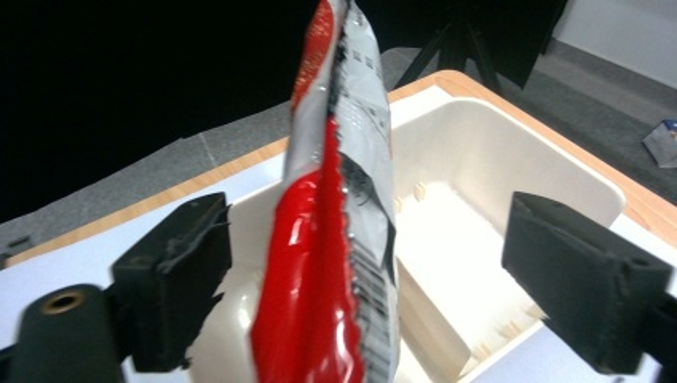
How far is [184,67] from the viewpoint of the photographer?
41.27 inches

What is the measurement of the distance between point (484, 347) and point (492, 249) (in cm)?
7.5

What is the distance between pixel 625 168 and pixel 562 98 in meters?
0.380

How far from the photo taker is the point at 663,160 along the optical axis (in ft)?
3.544

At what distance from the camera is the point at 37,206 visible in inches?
43.80

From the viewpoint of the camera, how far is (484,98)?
0.417m

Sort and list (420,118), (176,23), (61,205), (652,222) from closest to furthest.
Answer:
(420,118), (652,222), (176,23), (61,205)

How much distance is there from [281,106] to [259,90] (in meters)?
0.147

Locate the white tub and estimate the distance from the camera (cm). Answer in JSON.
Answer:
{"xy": [511, 166], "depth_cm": 24.5}

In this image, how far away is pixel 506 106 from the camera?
0.406m

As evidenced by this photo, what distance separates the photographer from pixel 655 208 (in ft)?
0.977

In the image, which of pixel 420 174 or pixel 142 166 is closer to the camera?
pixel 420 174

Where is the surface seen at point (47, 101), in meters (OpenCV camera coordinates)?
(-0.783, -0.242, 0.927)

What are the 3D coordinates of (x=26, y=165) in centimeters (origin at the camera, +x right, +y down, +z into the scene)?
(-91.3, -7.6, 100.9)

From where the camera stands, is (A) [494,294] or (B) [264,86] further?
(B) [264,86]

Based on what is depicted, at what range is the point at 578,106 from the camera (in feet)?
4.285

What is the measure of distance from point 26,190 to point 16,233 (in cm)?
14.7

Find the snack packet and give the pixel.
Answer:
(339,200)

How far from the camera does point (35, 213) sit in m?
1.129
